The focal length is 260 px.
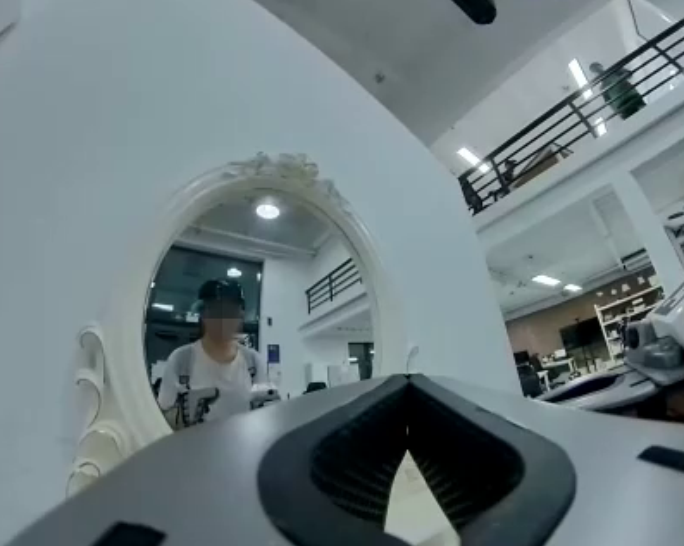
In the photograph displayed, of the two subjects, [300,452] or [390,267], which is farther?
[390,267]

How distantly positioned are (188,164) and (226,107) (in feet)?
0.632

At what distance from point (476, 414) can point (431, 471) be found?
0.038 meters

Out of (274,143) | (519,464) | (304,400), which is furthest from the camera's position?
(274,143)

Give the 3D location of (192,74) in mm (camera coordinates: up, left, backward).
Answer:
(452, 385, -504)

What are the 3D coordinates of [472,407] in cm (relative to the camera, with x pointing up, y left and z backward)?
(-4.5, -4.0, -7.2)

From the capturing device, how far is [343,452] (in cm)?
7.3

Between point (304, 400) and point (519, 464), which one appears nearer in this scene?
point (519, 464)

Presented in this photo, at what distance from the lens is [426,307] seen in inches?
25.06

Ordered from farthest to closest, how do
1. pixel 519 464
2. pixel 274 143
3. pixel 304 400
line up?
pixel 274 143, pixel 304 400, pixel 519 464

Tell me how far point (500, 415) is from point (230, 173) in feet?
1.807

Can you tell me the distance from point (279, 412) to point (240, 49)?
91.7cm

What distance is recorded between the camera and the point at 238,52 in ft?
1.974

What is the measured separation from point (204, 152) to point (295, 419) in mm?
541

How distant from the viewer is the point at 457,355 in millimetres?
636

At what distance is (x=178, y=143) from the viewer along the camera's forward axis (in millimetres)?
448

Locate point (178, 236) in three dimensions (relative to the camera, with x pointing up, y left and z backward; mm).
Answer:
(55, 280, -424)

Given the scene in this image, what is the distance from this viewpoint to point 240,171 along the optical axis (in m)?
0.497

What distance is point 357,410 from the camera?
0.264 feet

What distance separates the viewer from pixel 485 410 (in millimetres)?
69

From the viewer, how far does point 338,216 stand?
0.602 meters

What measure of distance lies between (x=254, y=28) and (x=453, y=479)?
1133mm
